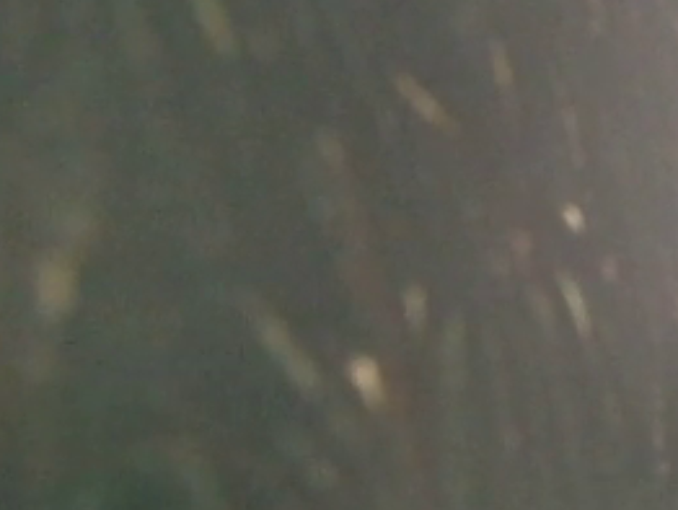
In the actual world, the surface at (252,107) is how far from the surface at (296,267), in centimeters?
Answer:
0.7
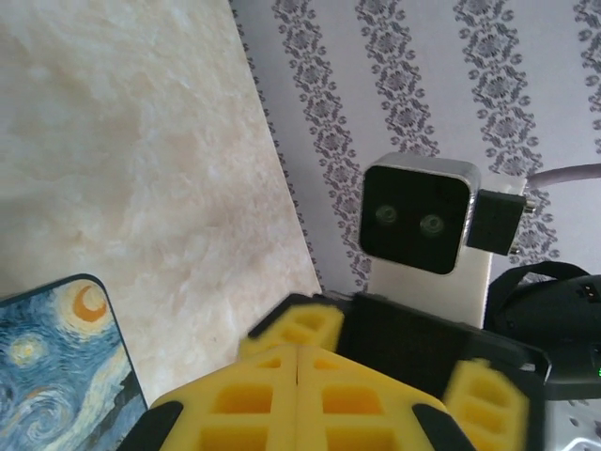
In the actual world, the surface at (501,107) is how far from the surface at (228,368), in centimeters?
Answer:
60.1
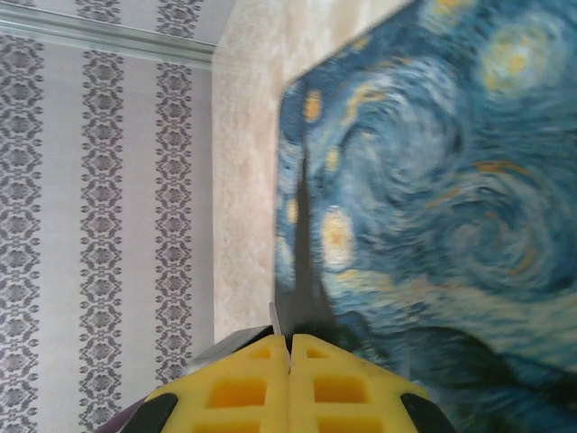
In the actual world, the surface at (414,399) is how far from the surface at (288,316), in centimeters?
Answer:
10.3
